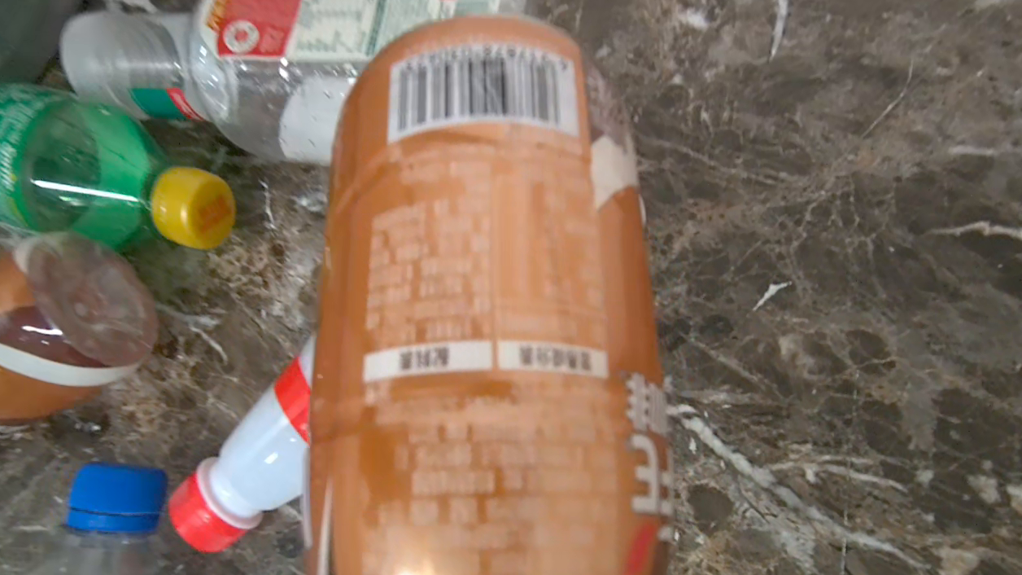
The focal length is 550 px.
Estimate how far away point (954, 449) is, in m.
0.202
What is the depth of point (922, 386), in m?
0.208
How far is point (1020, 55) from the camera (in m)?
0.231
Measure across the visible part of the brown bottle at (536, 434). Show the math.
Actual size ≈ 4.8 cm
Opposite edges: (312, 434), (666, 434)
Size in pixels = 666 − 312 = 354 px
